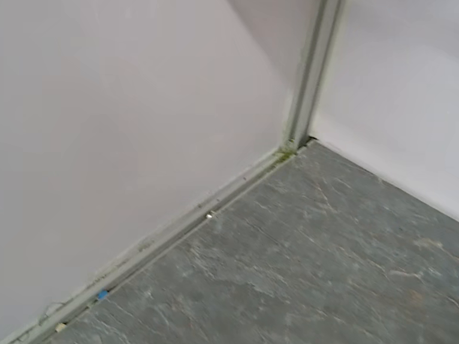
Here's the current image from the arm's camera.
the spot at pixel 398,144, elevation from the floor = 0.044 m.
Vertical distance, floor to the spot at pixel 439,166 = 0.040 m.
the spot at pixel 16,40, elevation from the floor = 0.198 m.
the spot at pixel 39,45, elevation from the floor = 0.193 m.
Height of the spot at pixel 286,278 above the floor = 0.000 m.
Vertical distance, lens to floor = 0.317 m.
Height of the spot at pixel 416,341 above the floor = 0.000 m.
